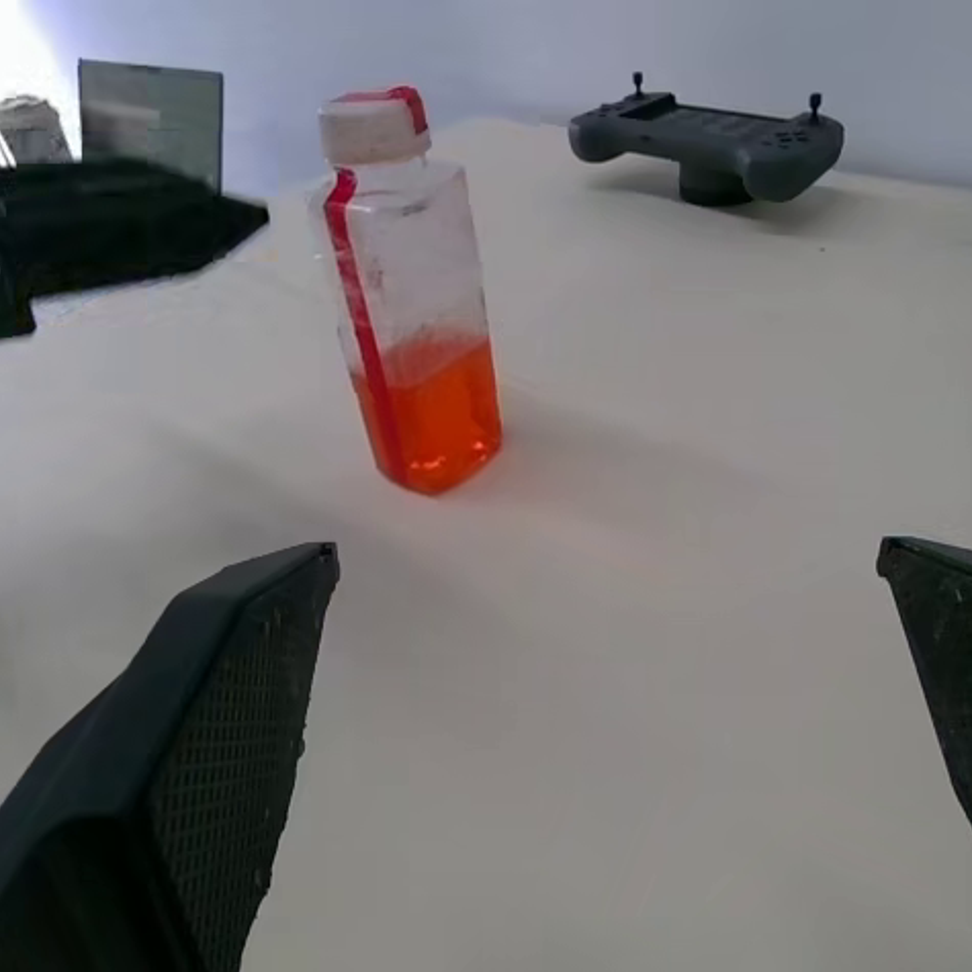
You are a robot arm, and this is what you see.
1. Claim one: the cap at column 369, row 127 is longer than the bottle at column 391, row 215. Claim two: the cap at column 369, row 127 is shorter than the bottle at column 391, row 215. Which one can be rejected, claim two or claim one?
claim one
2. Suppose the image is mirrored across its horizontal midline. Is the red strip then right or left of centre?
left
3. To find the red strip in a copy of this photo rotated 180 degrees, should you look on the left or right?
right
